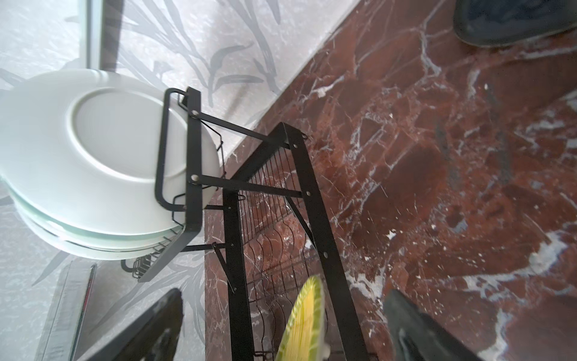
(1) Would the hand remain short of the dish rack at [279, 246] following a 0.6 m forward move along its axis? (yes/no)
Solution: No.
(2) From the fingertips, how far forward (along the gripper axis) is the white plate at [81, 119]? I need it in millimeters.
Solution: ~129 mm.
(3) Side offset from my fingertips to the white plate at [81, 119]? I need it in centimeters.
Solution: 18.8 cm left.
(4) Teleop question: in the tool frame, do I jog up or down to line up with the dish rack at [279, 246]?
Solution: Down.
